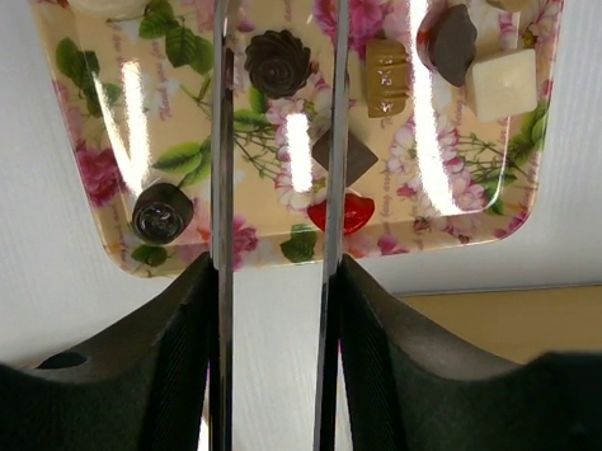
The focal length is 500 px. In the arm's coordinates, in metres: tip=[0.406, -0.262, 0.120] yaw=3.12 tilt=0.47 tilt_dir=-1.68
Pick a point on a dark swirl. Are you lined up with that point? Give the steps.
Dark swirl: pixel (277, 57)
Where the gripper would land: (267, 161)
Error right in the picture ≈ 0.004 m
Error up in the picture ≈ 0.050 m
Picture right, in the arm's axes = (cos(yaw), sin(yaw)) = (cos(3.12), sin(3.12)) = (-1.000, 0.022)
Picture up, in the arm's axes = (-sin(yaw), cos(yaw)) = (-0.022, -1.000)
Move = error right × picture right + error up × picture up = 0.004 × (-1.000, 0.022) + 0.050 × (-0.022, -1.000) = (-0.005, -0.050) m
New position = tip + move = (0.406, -0.262) + (-0.005, -0.050) = (0.401, -0.312) m
Length of the move = √((-0.005)² + (-0.050)²) = 0.050 m
Lined up (within 0.02 m)? 0.050 ≥ 0.02, so no
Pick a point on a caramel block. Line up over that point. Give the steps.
Caramel block: pixel (387, 57)
Where the gripper would land: (267, 161)
Error right in the picture ≈ 0.049 m
Error up in the picture ≈ 0.050 m
Picture right, in the arm's axes = (cos(yaw), sin(yaw)) = (cos(3.12), sin(3.12)) = (-1.000, 0.022)
Picture up, in the arm's axes = (-sin(yaw), cos(yaw)) = (-0.022, -1.000)
Move = error right × picture right + error up × picture up = 0.049 × (-1.000, 0.022) + 0.050 × (-0.022, -1.000) = (-0.050, -0.049) m
New position = tip + move = (0.406, -0.262) + (-0.050, -0.049) = (0.356, -0.311) m
Length of the move = √((-0.050)² + (-0.049)²) = 0.070 m
Already lined up (within 0.02 m)? 0.070 ≥ 0.02, so no
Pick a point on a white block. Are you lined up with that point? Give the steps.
White block: pixel (501, 83)
Where the gripper would land: (267, 161)
Error right in the picture ≈ 0.099 m
Error up in the picture ≈ 0.040 m
Picture right, in the arm's axes = (cos(yaw), sin(yaw)) = (cos(3.12), sin(3.12)) = (-1.000, 0.022)
Picture up, in the arm's axes = (-sin(yaw), cos(yaw)) = (-0.022, -1.000)
Move = error right × picture right + error up × picture up = 0.099 × (-1.000, 0.022) + 0.040 × (-0.022, -1.000) = (-0.100, -0.038) m
New position = tip + move = (0.406, -0.262) + (-0.100, -0.038) = (0.306, -0.300) m
Length of the move = √((-0.100)² + (-0.038)²) = 0.107 m
Lined up (within 0.02 m)? 0.107 ≥ 0.02, so no
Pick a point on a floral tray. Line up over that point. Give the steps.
Floral tray: pixel (452, 181)
Where the gripper would land: (267, 161)
Error right in the picture ≈ 0.092 m
Error up in the picture ≈ -0.012 m
Picture right, in the arm's axes = (cos(yaw), sin(yaw)) = (cos(3.12), sin(3.12)) = (-1.000, 0.022)
Picture up, in the arm's axes = (-sin(yaw), cos(yaw)) = (-0.022, -1.000)
Move = error right × picture right + error up × picture up = 0.092 × (-1.000, 0.022) + (-0.012) × (-0.022, -1.000) = (-0.092, 0.014) m
New position = tip + move = (0.406, -0.262) + (-0.092, 0.014) = (0.314, -0.248) m
Length of the move = √((-0.092)² + 0.014²) = 0.093 m
Already lined up (within 0.02 m)? 0.093 ≥ 0.02, so no
